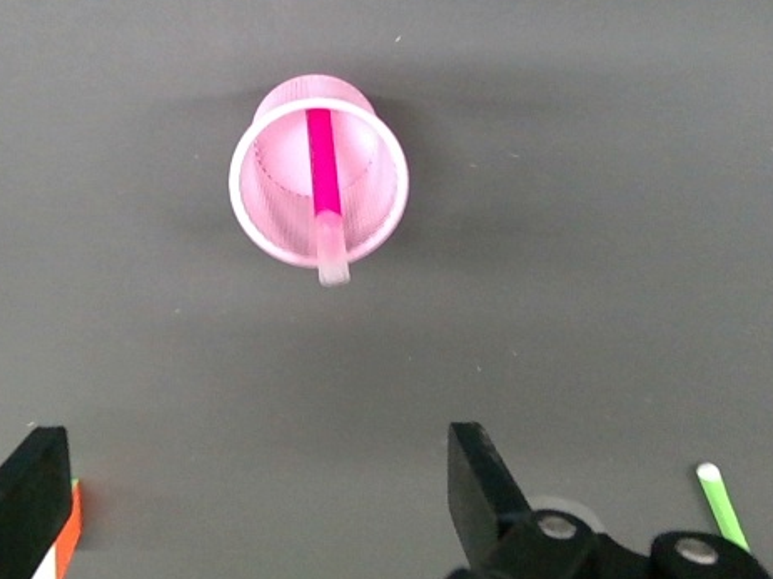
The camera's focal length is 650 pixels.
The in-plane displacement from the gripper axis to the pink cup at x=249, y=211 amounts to 2 centimetres left and 5 centimetres up.
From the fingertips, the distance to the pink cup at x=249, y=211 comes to 19 centimetres.
